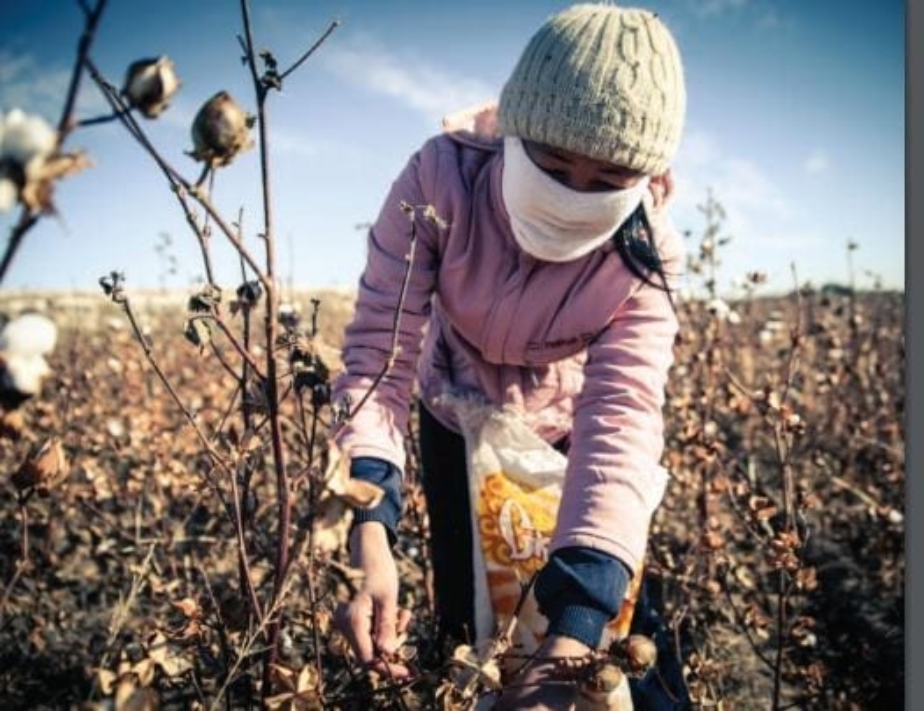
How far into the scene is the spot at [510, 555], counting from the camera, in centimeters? Roughly 115.3 cm.
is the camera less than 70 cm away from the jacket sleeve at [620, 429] no
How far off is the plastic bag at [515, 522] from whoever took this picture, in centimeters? Looks like 116.2 cm.
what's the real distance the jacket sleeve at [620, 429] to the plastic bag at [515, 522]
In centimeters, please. The distance is about 20.3 cm.
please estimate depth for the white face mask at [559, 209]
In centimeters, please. That's 104.7 cm.
